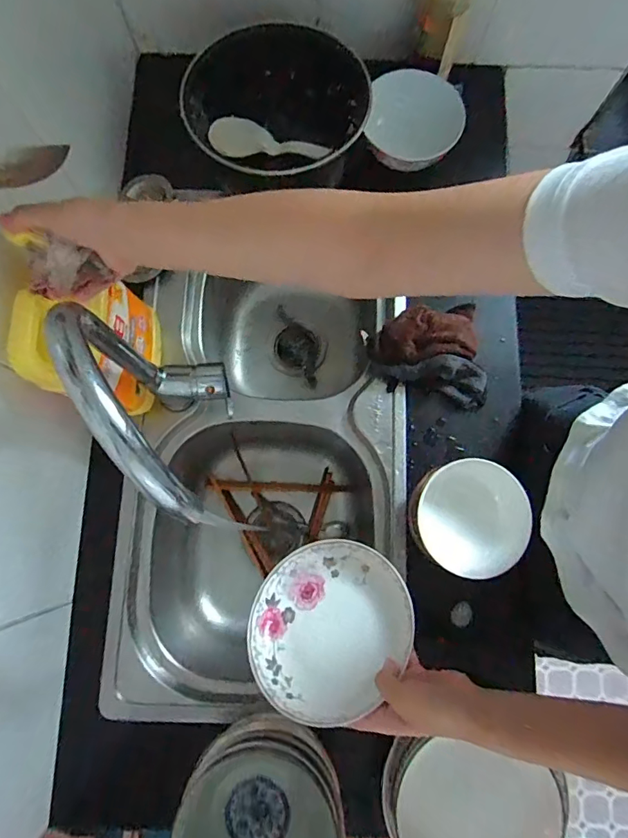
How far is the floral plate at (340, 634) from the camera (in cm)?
49.0
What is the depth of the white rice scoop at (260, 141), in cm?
68.0
